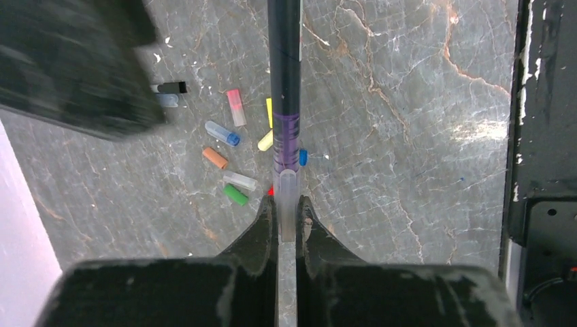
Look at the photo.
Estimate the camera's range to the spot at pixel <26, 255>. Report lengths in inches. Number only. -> 20.9
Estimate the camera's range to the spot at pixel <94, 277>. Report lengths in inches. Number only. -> 1.3
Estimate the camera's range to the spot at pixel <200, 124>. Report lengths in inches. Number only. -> 13.7
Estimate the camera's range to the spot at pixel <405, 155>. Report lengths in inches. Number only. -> 11.1
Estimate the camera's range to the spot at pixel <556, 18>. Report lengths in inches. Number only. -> 8.5
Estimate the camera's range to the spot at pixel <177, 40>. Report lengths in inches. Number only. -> 12.8
